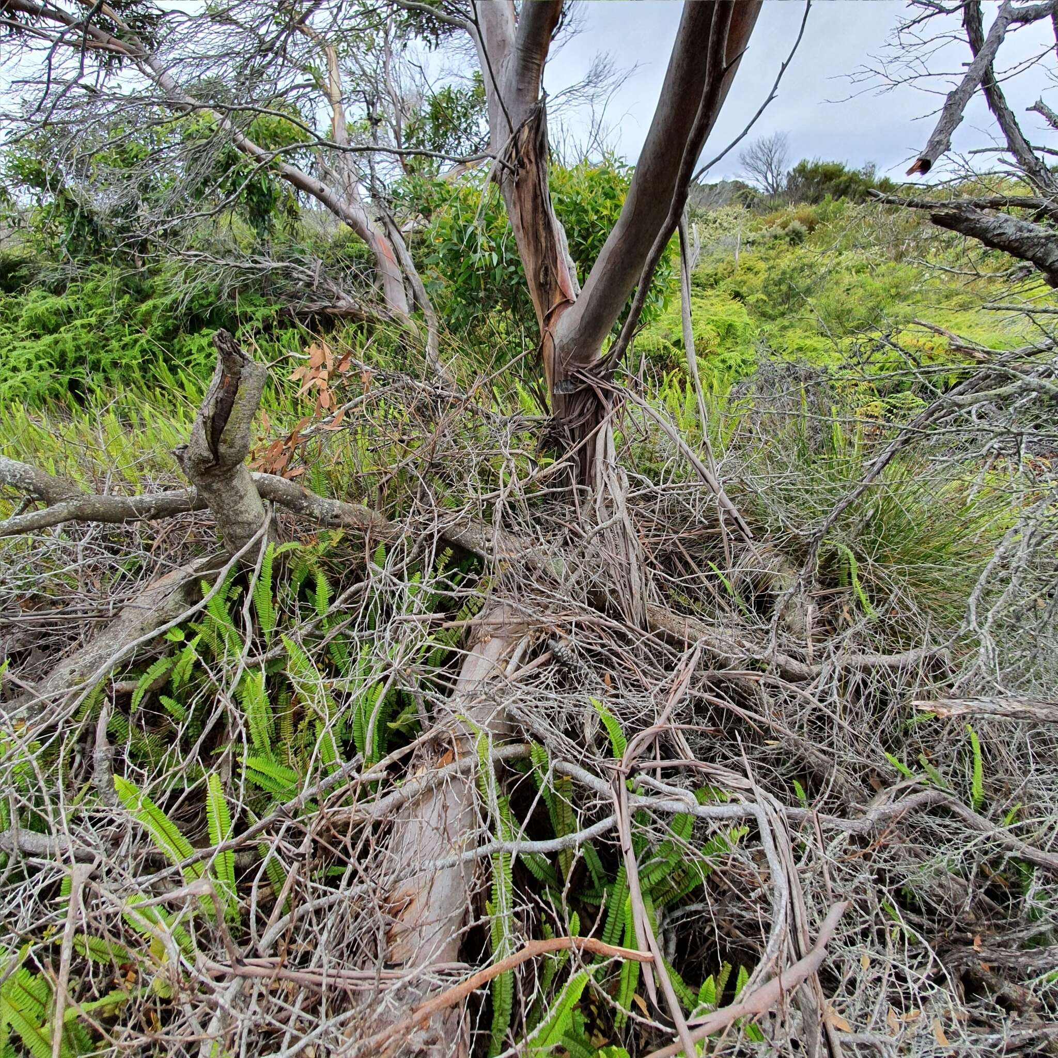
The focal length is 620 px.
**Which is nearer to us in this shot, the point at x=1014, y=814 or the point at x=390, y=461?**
point at x=1014, y=814

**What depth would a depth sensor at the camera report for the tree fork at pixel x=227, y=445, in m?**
1.29

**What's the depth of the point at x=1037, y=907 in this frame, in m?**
1.21

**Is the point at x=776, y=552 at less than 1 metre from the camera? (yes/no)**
no

